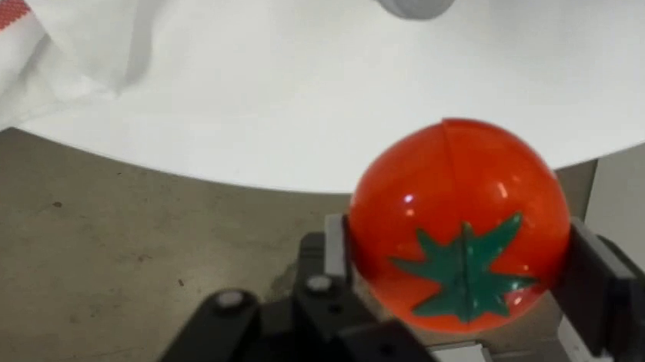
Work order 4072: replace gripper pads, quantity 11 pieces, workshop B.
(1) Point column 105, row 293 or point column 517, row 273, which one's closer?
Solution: I'd say point column 517, row 273.
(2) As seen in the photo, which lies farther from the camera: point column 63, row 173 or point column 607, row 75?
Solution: Point column 63, row 173 lies farther out.
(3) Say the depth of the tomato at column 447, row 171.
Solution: 13.7 centimeters from the camera.
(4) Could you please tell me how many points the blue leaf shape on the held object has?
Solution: The leaf shape on the held object is actually green, not blue.
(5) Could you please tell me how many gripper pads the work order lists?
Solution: 11 pieces
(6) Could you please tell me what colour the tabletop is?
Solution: The tabletop is white.
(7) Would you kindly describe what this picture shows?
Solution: A black gripper holds a shiny red toy-like tomato with a green leaf shape near the curved edge of a white table, with a cloth at the upper left and a greyish-brown floor below.
